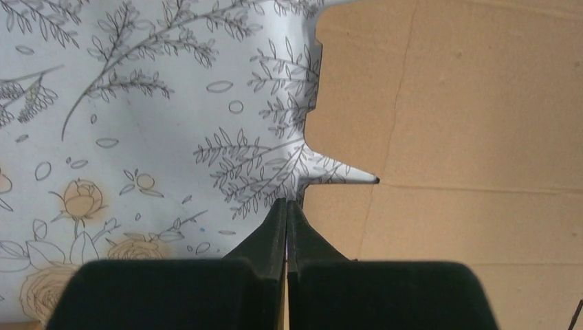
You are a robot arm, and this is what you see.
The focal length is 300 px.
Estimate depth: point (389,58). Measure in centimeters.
14
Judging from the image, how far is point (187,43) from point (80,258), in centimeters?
12
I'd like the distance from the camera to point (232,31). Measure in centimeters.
13
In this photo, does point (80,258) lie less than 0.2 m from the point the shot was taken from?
Yes
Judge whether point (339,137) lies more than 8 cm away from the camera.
Yes
